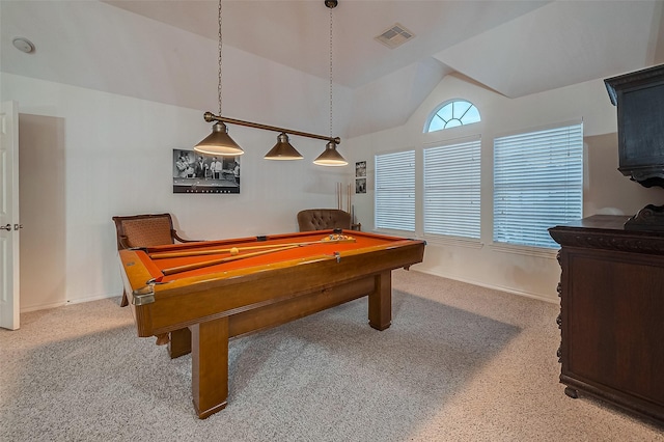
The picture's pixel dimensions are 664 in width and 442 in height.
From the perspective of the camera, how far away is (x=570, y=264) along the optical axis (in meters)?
1.81

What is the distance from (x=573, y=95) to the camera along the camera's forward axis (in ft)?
10.7

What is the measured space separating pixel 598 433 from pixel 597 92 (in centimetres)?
333

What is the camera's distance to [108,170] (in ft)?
11.9

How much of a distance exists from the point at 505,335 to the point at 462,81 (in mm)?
3523

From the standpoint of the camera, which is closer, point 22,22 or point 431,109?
point 22,22

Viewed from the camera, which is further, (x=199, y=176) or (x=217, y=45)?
(x=199, y=176)

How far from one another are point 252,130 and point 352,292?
3.50 meters

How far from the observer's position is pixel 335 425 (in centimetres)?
159

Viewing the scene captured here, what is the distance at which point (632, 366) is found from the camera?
1609mm

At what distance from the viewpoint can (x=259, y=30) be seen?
3.22 m

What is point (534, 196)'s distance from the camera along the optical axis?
3605mm

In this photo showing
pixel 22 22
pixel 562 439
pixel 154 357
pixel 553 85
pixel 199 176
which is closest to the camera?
pixel 562 439

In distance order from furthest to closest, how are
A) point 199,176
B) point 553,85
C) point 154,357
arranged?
point 199,176
point 553,85
point 154,357

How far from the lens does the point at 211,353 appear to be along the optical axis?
166 centimetres

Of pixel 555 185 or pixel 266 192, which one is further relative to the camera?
pixel 266 192

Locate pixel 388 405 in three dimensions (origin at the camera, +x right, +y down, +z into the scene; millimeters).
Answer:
(347, 1129, 1737)

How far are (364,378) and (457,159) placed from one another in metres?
3.56

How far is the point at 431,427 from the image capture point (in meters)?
1.56

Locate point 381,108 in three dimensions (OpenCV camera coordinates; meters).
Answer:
(0.88, -2.00, 5.04)

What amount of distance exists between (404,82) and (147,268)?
4.26 m

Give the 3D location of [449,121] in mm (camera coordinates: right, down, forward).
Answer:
(1873, -1576, 4508)

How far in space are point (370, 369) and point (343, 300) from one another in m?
0.60
